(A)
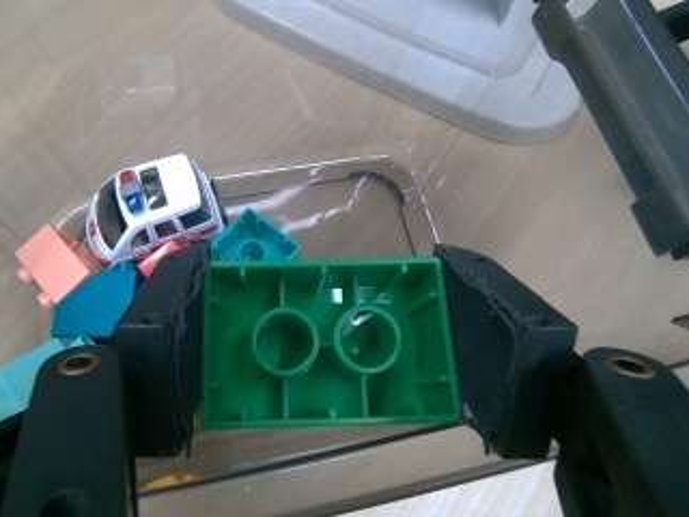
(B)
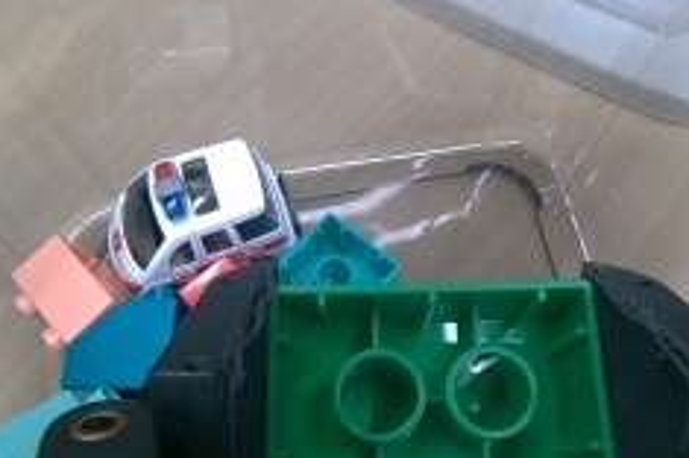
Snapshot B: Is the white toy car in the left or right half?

left

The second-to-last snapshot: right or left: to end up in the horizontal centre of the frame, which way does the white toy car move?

right

